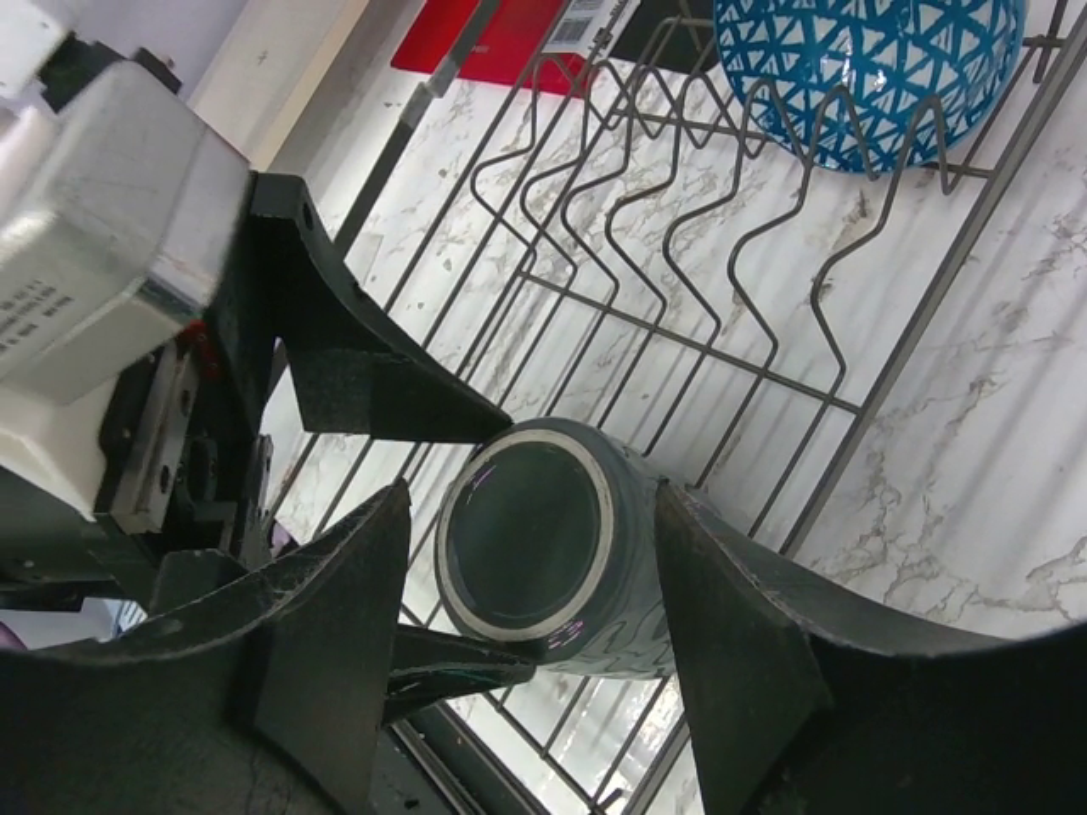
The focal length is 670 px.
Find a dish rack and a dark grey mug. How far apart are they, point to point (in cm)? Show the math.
Dish rack: at (583, 279), depth ≈ 38.7 cm
Dark grey mug: at (546, 559), depth ≈ 21.1 cm
Offset in the image plane ≈ 12.5 cm
Depth offset = 38.7 − 21.1 = 17.6 cm
Total distance = √(offset in the image plane² + depth offset²) = √(12.5² + 17.6²) = 21.6 cm
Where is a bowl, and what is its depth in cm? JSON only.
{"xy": [895, 51], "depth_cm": 28.0}
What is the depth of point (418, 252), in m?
0.432
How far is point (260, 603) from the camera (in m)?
0.084
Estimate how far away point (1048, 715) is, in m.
0.039
